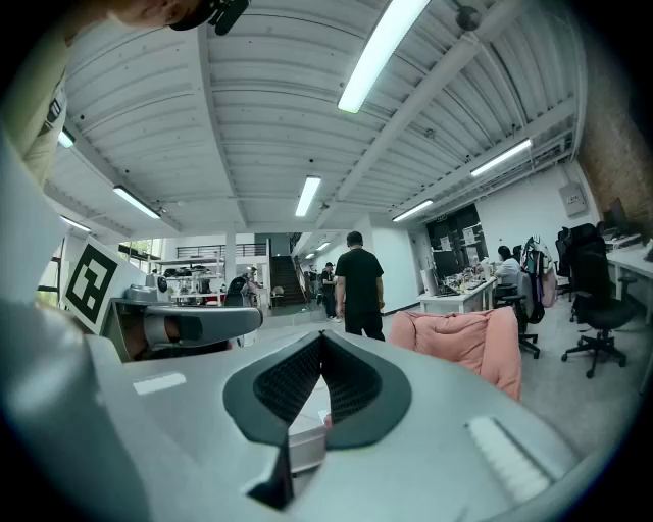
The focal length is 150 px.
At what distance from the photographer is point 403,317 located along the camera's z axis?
2.730ft

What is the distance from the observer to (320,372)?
3.82 inches

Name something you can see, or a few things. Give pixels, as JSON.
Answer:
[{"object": "person", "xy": [360, 285]}]

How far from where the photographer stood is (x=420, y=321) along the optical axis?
0.764 metres

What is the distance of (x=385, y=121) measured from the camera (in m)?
1.569

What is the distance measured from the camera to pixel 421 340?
70.7 centimetres

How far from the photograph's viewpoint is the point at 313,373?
0.299 feet
